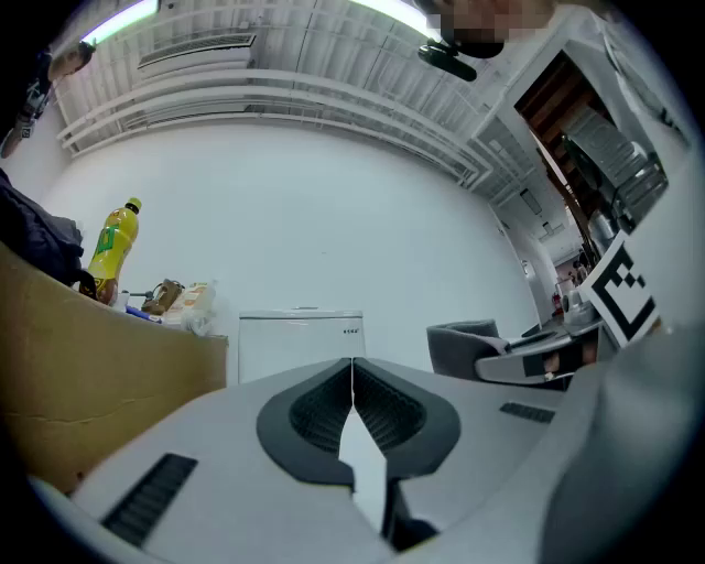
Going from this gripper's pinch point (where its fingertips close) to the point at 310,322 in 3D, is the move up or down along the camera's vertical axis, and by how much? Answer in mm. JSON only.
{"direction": "down", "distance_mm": 60}

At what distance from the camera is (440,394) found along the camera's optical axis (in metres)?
0.061

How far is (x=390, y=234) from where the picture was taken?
3.284ft

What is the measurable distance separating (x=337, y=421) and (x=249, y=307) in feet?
2.091

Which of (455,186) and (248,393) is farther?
(455,186)

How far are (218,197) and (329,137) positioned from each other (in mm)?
1205

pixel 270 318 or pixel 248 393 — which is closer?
pixel 248 393

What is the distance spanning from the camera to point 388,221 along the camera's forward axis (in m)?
1.039

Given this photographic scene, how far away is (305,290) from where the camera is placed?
69.5cm

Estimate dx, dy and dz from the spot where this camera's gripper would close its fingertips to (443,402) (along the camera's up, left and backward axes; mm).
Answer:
(3, -30, 56)

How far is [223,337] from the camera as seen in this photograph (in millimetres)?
472

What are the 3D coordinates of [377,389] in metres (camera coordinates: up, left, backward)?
(-0.059, -0.014, -0.080)

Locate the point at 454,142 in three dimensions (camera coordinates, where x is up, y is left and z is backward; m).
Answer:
(1.598, -1.190, -1.405)

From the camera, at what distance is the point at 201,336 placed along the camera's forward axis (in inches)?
12.53

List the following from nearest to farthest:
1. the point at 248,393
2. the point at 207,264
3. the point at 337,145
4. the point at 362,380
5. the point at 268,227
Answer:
the point at 248,393 < the point at 362,380 < the point at 207,264 < the point at 268,227 < the point at 337,145

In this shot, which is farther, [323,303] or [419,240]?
[419,240]

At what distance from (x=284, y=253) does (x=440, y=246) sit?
1069 mm

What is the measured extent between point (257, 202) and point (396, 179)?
115.3 centimetres

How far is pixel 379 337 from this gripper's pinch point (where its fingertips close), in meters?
0.662

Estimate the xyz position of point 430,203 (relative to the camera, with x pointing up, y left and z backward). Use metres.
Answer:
(0.706, -0.716, -1.349)

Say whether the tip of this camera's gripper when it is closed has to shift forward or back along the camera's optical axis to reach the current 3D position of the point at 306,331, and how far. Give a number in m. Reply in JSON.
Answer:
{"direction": "forward", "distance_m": 0.318}

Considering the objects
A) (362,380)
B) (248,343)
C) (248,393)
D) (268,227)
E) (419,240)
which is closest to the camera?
(248,393)

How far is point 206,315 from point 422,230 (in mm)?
1281

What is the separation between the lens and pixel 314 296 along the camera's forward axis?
2.285 feet

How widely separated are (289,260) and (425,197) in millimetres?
1338

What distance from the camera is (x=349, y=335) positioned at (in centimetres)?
46.2

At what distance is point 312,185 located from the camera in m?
0.947
